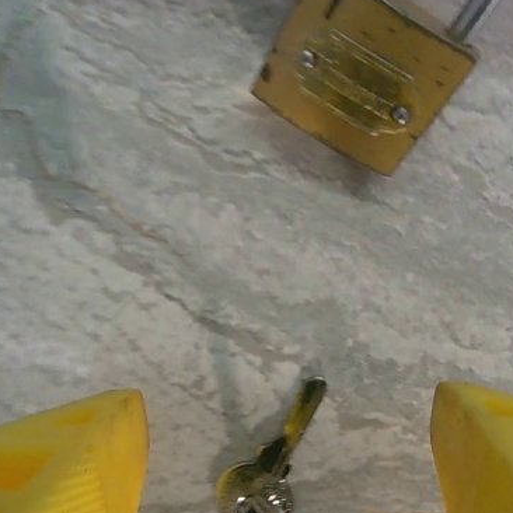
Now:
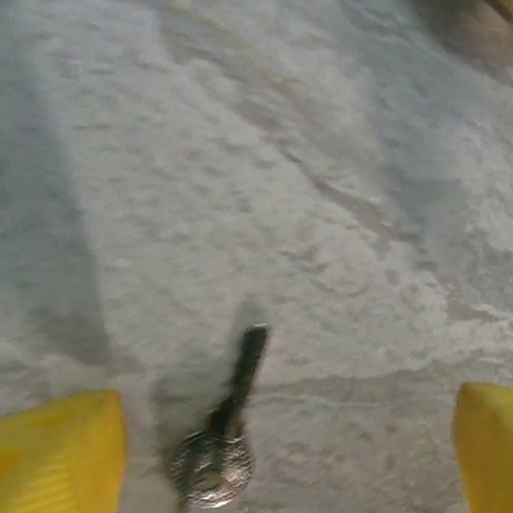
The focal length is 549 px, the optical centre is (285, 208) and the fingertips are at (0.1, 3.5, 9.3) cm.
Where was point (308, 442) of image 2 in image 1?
out of view
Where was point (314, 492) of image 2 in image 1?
out of view
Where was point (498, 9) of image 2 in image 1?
[333, 148]
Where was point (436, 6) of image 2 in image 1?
[290, 137]
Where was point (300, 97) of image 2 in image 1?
[171, 241]
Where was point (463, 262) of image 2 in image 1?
[348, 375]
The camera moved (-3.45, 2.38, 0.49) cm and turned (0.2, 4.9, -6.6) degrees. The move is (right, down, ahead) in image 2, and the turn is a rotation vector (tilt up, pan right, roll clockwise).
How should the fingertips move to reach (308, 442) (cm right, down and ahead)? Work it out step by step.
In image 1: out of view, so can't triangulate
Depth by eye ≈ 10.2 cm
Right of the camera = (x - centre x) * depth / focal length = (308 - 285) * 10.2 / 549 = 0.4 cm
Down from the camera = (y - centre y) * depth / focal length = (442 - 208) * 10.2 / 549 = 4.3 cm
From the fingertips = (right, down, depth) - fingertips = (0.4, 4.3, 10.2) - (0.1, 3.5, 9.3) = (0.3, 0.8, 0.9) cm
Between the fingers? maybe
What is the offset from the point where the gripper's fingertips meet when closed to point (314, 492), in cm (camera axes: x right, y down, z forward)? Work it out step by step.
In image 1: out of view, so can't triangulate
Depth by eye ≈ 10.3 cm
Right of the camera = (x - centre x) * depth / focal length = (314 - 285) * 10.3 / 549 = 0.5 cm
Down from the camera = (y - centre y) * depth / focal length = (492 - 208) * 10.3 / 549 = 5.3 cm
From the fingertips = (right, down, depth) - fingertips = (0.5, 5.3, 10.3) - (0.1, 3.5, 9.3) = (0.4, 1.8, 1.0) cm
Between the fingers? no
